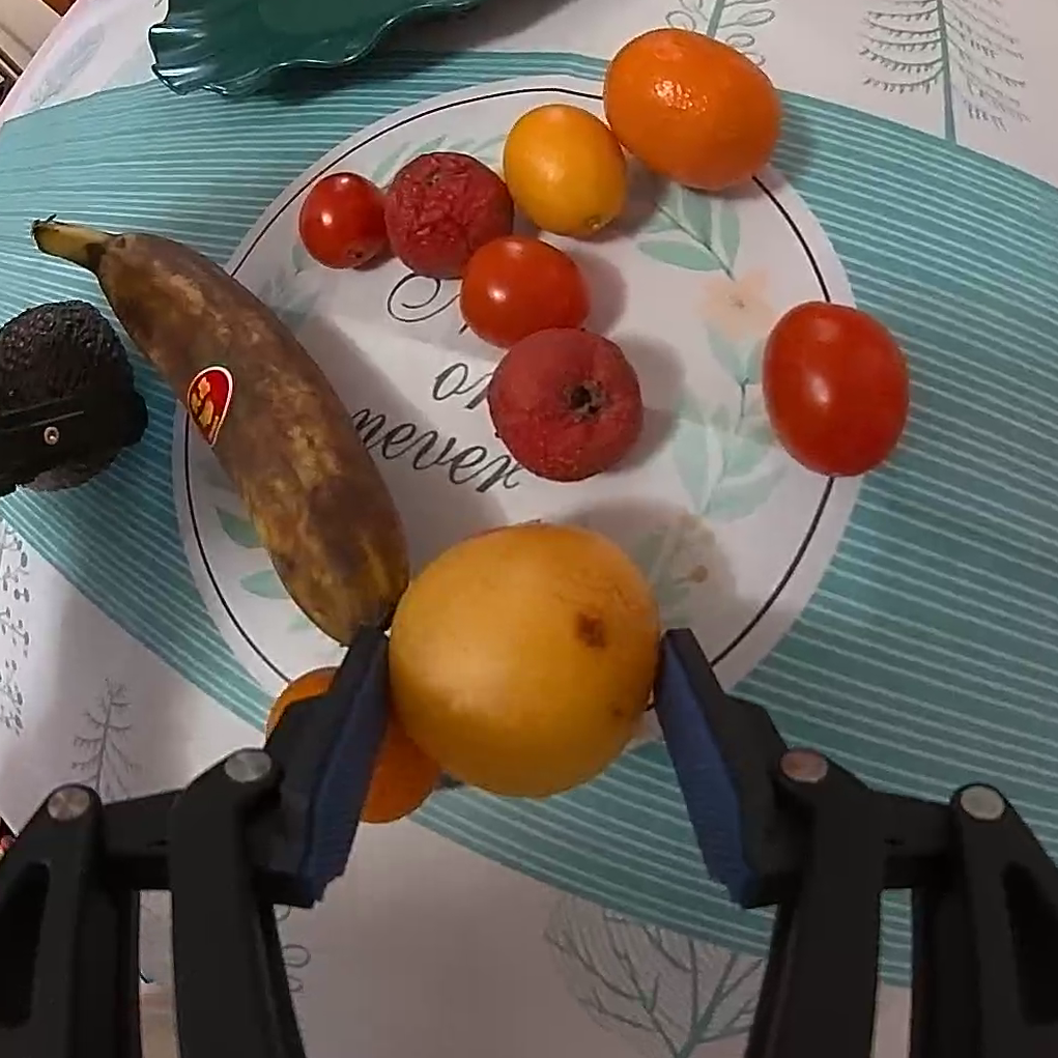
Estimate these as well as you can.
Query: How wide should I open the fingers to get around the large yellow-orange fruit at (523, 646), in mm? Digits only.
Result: 47
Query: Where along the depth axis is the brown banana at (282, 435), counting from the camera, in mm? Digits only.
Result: 133
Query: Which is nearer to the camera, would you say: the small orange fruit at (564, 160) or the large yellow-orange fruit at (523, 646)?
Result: large yellow-orange fruit
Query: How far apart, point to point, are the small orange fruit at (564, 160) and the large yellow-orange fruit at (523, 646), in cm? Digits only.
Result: 10.9
